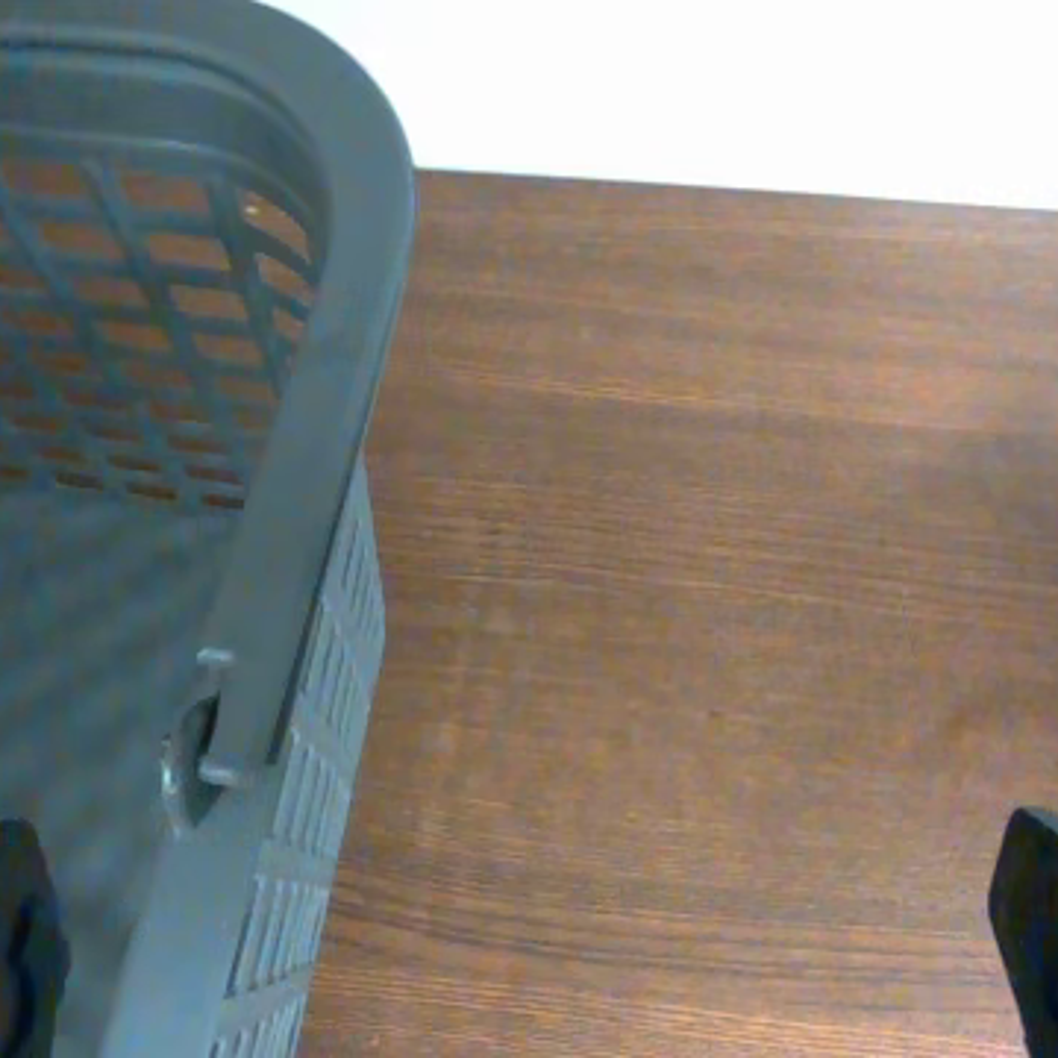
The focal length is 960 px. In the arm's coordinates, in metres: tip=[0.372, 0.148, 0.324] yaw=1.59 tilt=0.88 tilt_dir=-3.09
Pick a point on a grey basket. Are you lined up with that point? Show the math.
Grey basket: at (1, 236)
Going straight down, the gripper lands at: (557, 941)
Gap right in the picture ≈ -0.176 m
Gap up in the picture ≈ 0.204 m
Picture right, in the arm's axes = (cos(yaw), sin(yaw)) = (cos(1.59), sin(1.59)) = (-0.019, 1.000)
Picture up, in the arm's axes = (-sin(yaw), cos(yaw)) = (-1.000, -0.019)
Move = gap right × picture right + gap up × picture up = -0.176 × (-0.019, 1.000) + 0.204 × (-1.000, -0.019) = (-0.201, -0.180) m
New position = tip + move = (0.372, 0.148) + (-0.201, -0.180) = (0.171, -0.032) m
Distance to move = √((-0.201)² + (-0.180)²) = 0.270 m
Lined up (within 0.02 m)? 0.270 ≥ 0.02, so no
